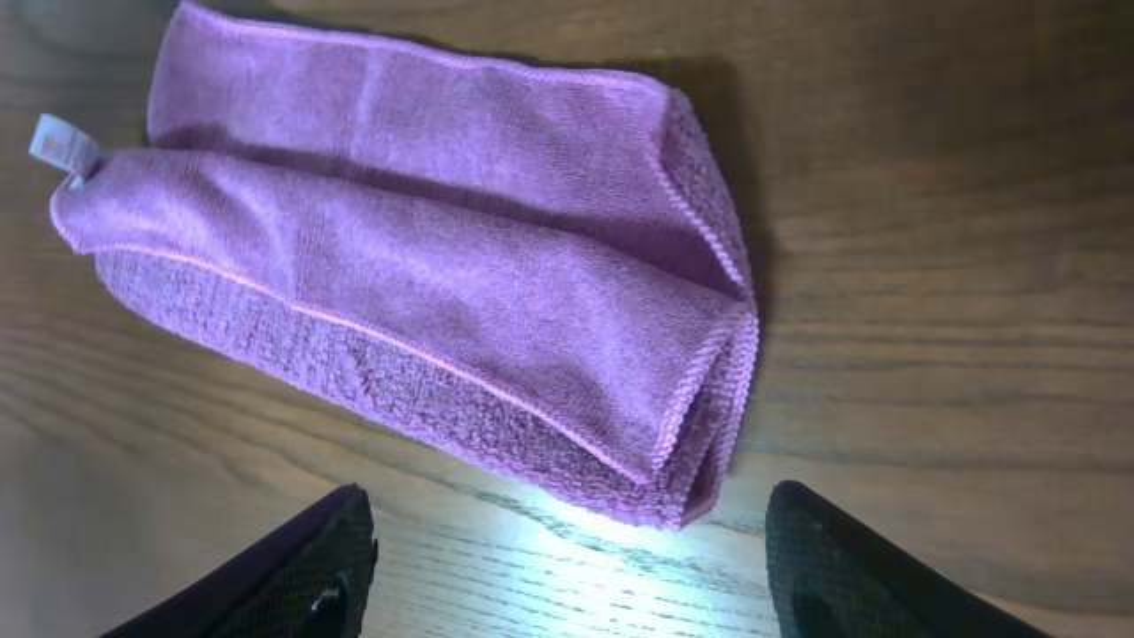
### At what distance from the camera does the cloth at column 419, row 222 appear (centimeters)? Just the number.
20.0

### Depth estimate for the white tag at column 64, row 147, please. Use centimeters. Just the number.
24.6

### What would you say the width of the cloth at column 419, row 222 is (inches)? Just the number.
5.5

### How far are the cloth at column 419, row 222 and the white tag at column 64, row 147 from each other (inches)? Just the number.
7.0

